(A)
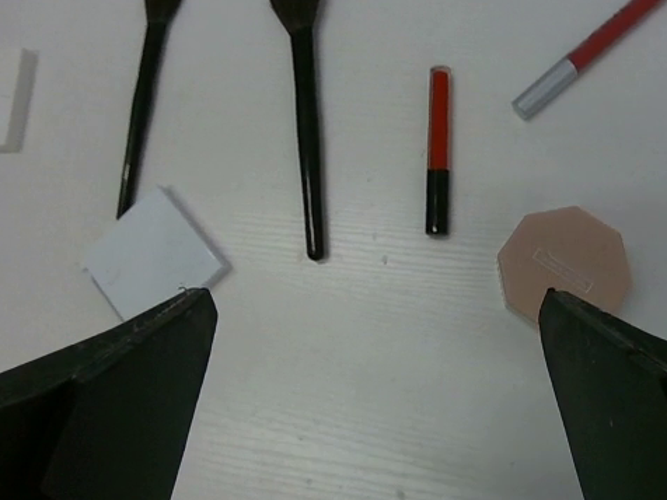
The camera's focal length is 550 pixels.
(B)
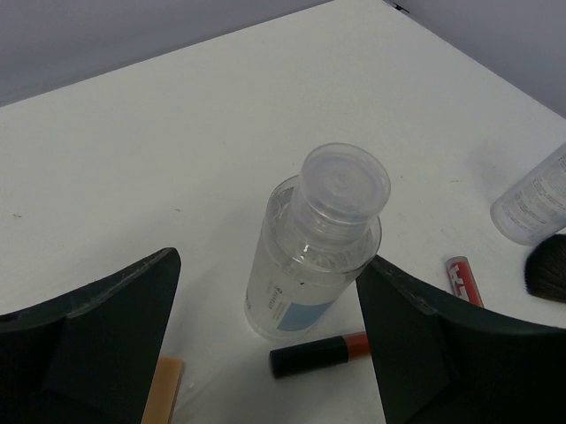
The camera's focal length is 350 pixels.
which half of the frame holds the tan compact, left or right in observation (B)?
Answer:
left
